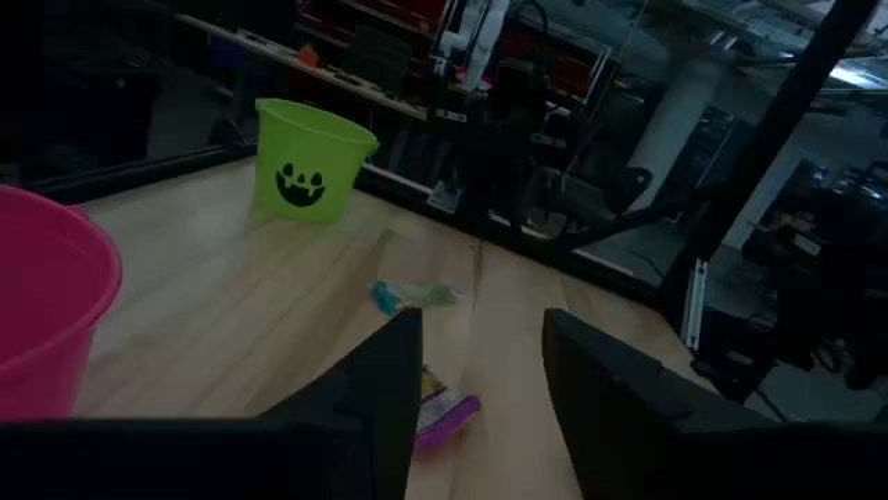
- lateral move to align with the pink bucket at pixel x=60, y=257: Left: 7 inches
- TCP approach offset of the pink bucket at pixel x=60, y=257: 4 inches
